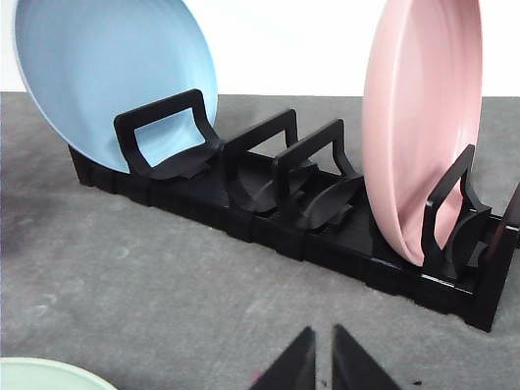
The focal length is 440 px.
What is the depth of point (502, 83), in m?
0.681
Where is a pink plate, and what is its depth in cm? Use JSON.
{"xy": [424, 78], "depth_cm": 32.8}
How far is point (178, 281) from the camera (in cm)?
32.1
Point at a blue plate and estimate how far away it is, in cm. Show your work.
Location: (99, 59)
Opposite edges: (26, 86), (216, 86)
Size in the image = 216 - 26 = 190 px
Physical size ~ 18.8 cm
Distance from the camera = focal length * physical size / size in the image = 440 * 18.8 / 190 = 43.5 cm
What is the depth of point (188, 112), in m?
0.465
